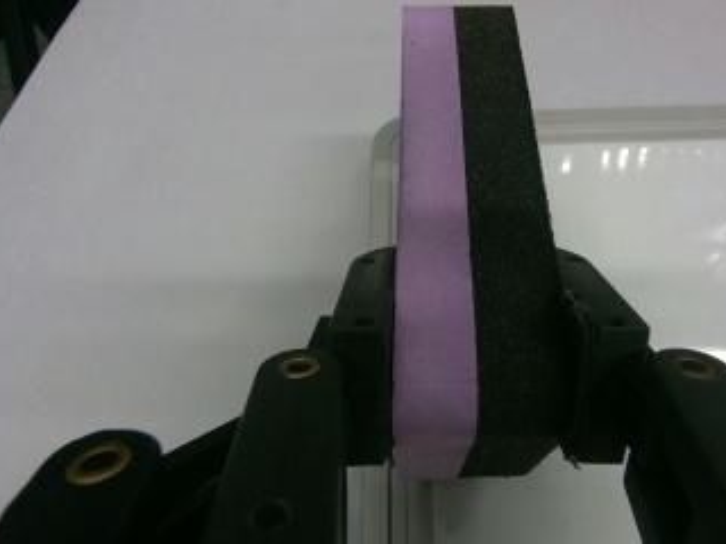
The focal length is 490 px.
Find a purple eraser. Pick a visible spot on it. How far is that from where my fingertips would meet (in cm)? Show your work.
Where the fingertips would meet: at (461, 305), depth ~ 11.4 cm
Purple eraser: at (434, 323), depth ~ 7.6 cm
Forward = object depth - fingertip depth = 7.6 - 11.4 = -3.8 cm
Right of the fingertips ~ -0.7 cm
Down from the fingertips ~ 0.0 cm
Straight-line distance = sqrt(forward**2 + right**2 + down**2) = sqrt((-3.8)**2 + (-0.7)**2 + 0.0**2) = 3.9 cm
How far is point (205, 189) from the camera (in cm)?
18.8
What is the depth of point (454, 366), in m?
0.074
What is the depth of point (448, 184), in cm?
8.4
